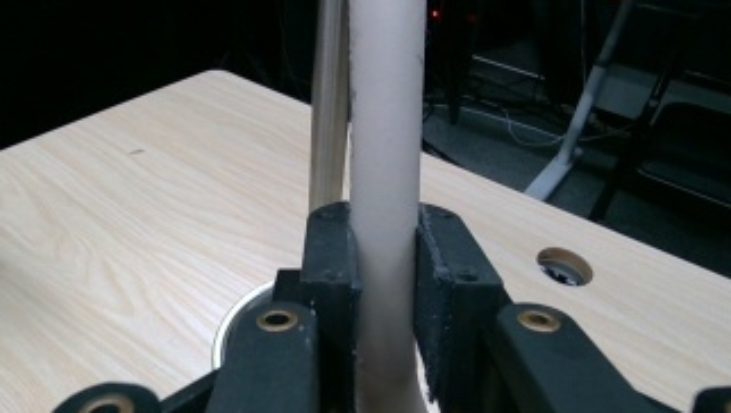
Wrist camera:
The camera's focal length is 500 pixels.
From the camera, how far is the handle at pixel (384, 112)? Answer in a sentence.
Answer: The handle at pixel (384, 112) lies at roughly 8.6 cm from the camera.
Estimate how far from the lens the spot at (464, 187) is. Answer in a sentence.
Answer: The depth of the spot at (464, 187) is 54.5 cm.
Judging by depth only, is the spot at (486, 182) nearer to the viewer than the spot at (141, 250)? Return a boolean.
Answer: False
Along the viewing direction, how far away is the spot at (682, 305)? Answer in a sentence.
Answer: Looking through the camera, the spot at (682, 305) is about 43.8 cm away.
